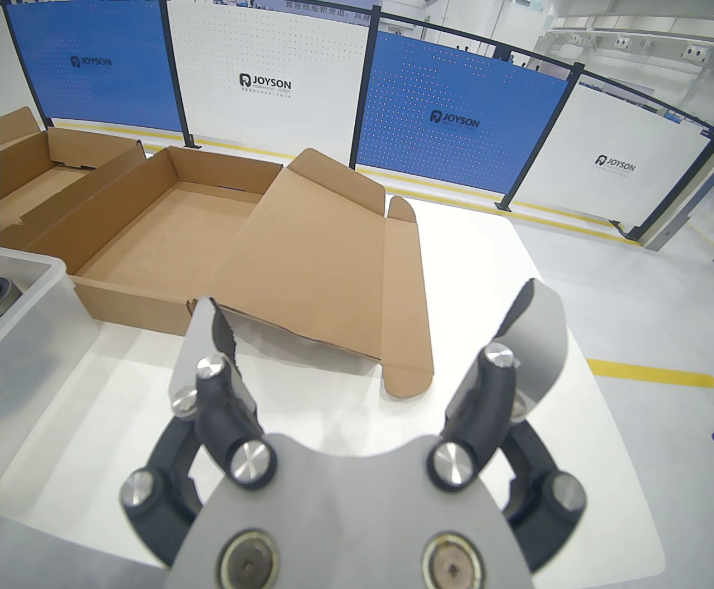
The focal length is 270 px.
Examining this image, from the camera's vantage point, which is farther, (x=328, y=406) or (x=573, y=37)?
(x=573, y=37)

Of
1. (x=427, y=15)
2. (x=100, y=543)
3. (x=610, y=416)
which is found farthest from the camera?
(x=427, y=15)

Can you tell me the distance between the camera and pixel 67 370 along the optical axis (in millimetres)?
242

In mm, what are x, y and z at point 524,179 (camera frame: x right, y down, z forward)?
(1464, -916, 2271)

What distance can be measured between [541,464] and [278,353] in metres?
0.268

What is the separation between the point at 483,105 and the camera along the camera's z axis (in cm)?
192.7

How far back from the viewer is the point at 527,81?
70.33 inches

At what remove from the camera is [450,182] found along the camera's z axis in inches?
94.64

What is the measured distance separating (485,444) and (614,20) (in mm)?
3481

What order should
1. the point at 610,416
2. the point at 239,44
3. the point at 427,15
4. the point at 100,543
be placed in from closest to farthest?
1. the point at 100,543
2. the point at 610,416
3. the point at 239,44
4. the point at 427,15

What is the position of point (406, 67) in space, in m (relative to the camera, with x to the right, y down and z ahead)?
(0.353, -1.540, 1.825)

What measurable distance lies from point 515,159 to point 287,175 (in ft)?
7.890

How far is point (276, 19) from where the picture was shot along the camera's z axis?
1.694 metres

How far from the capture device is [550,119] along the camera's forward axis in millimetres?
1927

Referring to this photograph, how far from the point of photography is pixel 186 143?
2327 millimetres

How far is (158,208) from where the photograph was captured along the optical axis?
0.430 meters

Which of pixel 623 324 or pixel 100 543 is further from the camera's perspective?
pixel 623 324

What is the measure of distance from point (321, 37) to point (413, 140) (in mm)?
978

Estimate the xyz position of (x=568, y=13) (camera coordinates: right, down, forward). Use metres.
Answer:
(1.829, -2.352, 2.031)

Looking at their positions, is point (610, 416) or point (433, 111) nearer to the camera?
point (610, 416)

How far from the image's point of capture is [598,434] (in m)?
0.284

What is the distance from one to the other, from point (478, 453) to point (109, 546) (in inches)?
11.15

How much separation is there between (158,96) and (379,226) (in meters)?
2.744
